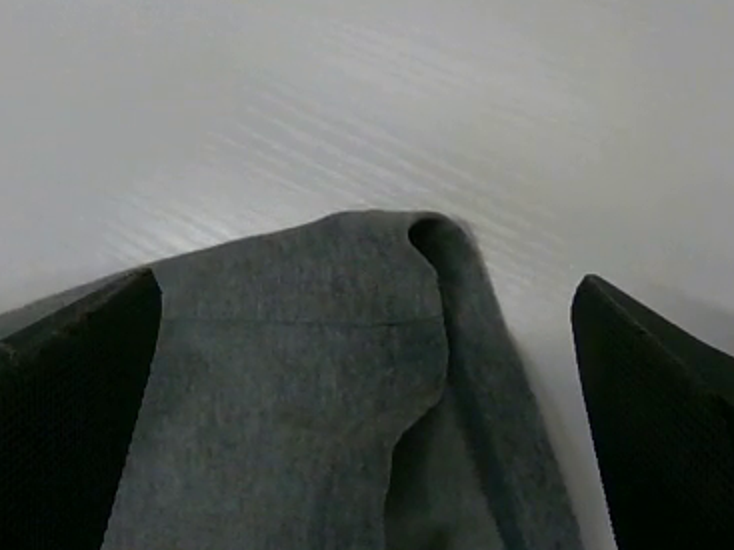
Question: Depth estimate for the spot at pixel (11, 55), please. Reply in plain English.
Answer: The spot at pixel (11, 55) has a depth from the camera of 270mm.

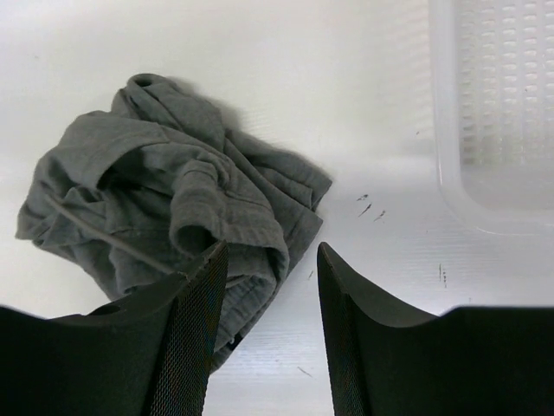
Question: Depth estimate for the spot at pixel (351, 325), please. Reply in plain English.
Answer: The spot at pixel (351, 325) has a depth from the camera of 72mm.

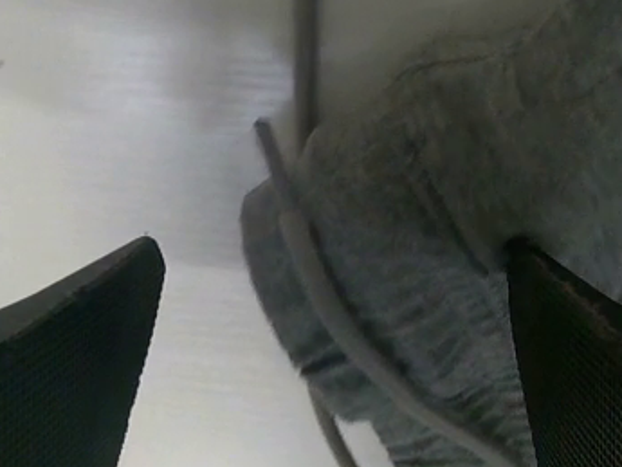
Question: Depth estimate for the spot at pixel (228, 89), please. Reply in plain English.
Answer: The spot at pixel (228, 89) has a depth from the camera of 165mm.

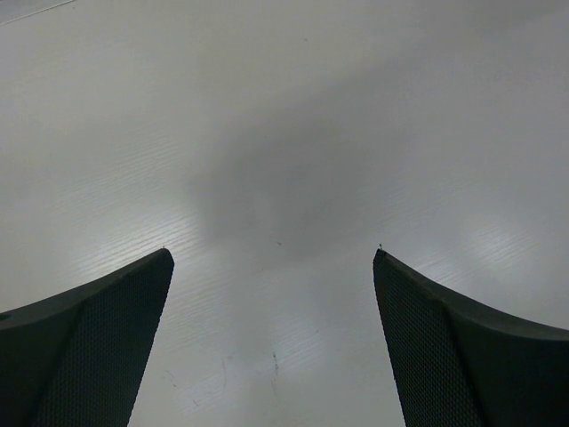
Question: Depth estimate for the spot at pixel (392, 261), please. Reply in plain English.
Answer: The spot at pixel (392, 261) has a depth from the camera of 126mm.

